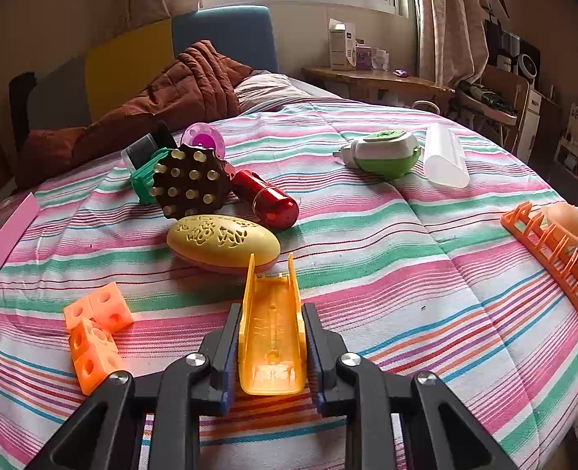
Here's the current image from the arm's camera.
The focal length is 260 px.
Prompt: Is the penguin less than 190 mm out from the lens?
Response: I don't see any penguin in this image.

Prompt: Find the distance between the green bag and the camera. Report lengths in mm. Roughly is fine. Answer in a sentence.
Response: I don't see a green bag.

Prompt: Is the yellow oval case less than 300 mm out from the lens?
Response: yep

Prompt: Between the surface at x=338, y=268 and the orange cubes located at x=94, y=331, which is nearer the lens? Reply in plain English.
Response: The orange cubes located at x=94, y=331, by the look of it.

